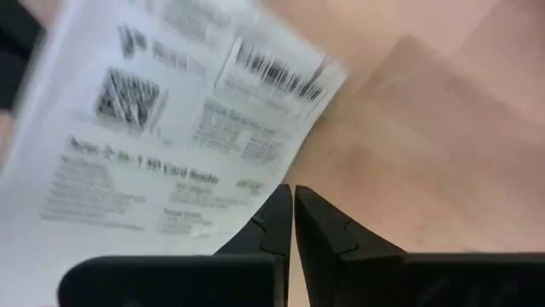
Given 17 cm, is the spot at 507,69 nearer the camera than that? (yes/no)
Yes.
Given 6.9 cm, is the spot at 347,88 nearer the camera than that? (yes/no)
No.
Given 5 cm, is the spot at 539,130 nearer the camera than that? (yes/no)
No.
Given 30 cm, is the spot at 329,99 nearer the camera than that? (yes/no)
Yes.
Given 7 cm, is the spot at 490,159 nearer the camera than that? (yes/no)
No.
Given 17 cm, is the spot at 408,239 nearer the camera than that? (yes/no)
Yes.
